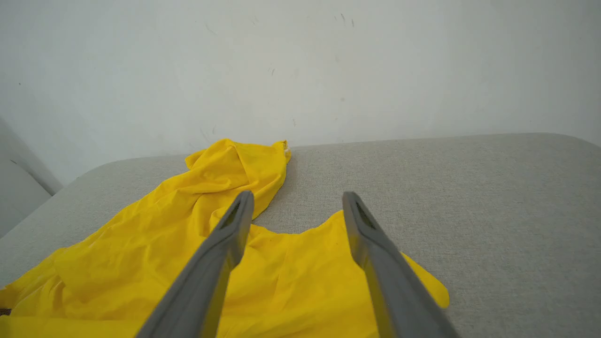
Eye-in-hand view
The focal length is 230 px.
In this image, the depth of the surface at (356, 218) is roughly 9.2 centimetres.
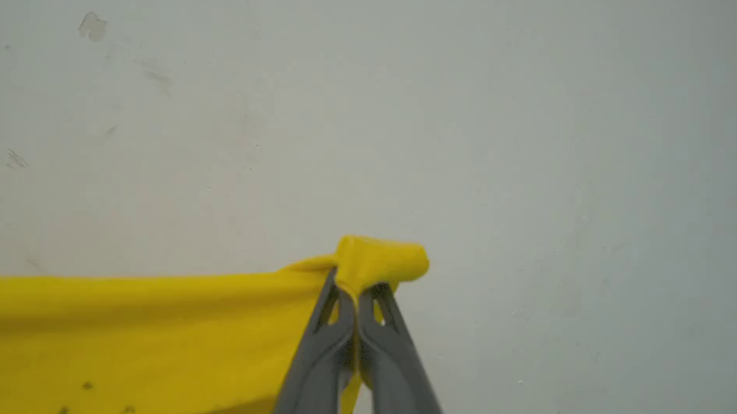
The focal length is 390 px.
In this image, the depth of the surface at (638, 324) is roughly 31.8 centimetres.
